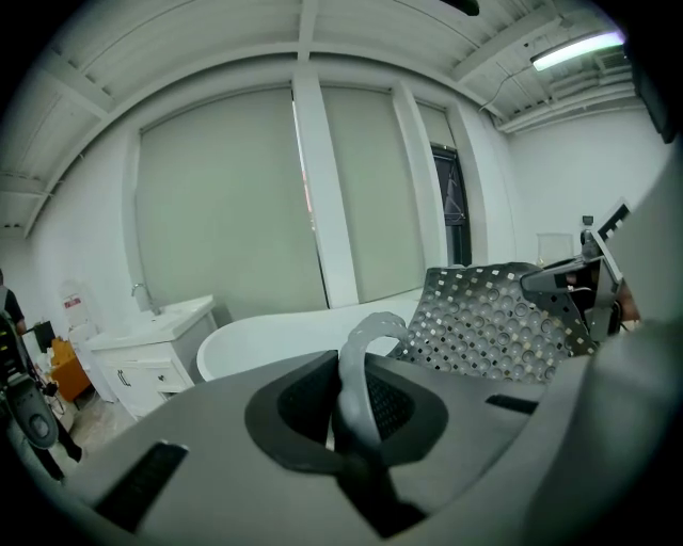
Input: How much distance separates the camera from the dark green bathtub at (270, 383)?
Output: I can't answer that: there isn't a dark green bathtub in the photo.
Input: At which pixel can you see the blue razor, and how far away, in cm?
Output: I can't tell, because I don't see any blue razor.
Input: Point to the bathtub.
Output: (288, 330)
